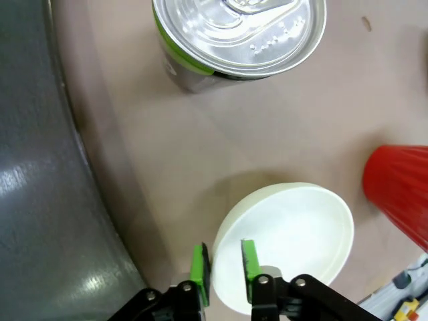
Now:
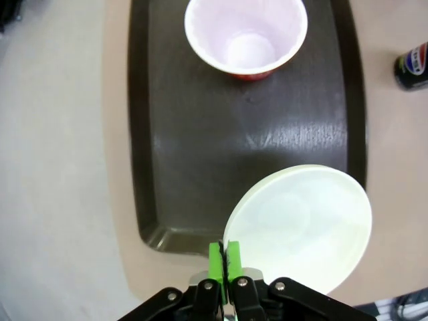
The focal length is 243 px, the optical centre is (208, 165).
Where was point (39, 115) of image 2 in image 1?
out of view
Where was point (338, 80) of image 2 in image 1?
[63, 96]
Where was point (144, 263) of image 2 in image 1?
out of view
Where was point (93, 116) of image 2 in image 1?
out of view
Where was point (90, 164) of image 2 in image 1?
out of view
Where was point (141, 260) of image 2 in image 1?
out of view
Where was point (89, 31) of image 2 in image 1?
out of view
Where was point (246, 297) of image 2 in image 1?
on the gripper
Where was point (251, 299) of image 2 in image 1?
on the gripper
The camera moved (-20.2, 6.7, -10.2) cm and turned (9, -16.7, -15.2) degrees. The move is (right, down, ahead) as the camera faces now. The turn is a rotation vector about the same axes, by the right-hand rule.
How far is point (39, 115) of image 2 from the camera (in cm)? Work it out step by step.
Match in image 1: out of view, so can't triangulate
Depth ≈ 35.3 cm
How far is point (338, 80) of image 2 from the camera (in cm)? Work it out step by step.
Match in image 1: (63, 96)
Lens distortion: too large to triangulate
Depth ≈ 26.1 cm
